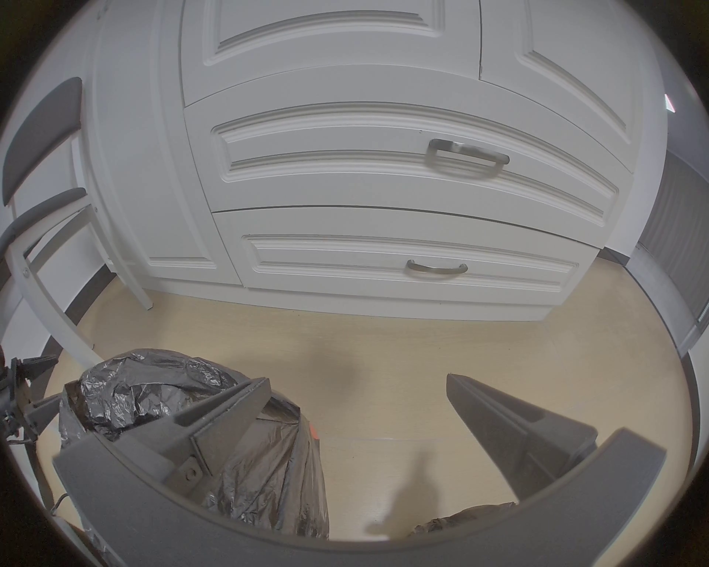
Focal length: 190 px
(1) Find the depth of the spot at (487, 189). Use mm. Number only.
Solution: 215
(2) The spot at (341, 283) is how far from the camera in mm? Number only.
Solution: 367
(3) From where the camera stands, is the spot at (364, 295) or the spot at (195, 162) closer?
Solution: spot at (195, 162)
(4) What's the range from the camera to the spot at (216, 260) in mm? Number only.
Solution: 354
